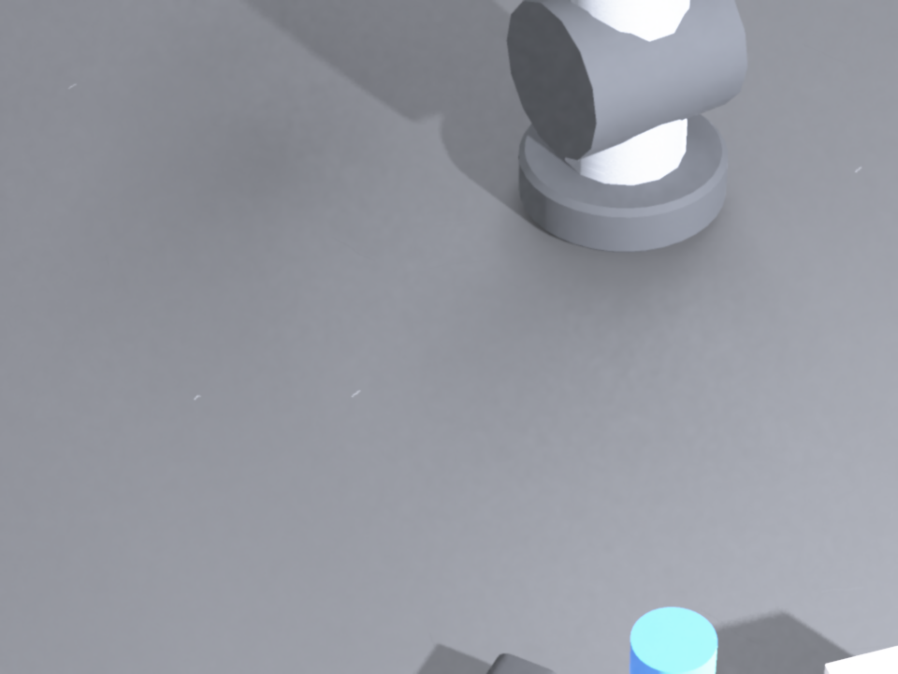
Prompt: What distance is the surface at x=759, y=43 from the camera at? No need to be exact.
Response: 1.6 m

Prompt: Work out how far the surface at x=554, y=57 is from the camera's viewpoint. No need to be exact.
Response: 1.4 m

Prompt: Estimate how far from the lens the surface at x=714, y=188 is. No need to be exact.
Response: 1.4 m

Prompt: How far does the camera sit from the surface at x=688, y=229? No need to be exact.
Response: 1.4 m

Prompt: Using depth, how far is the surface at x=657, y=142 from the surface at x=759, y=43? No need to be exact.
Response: 0.2 m

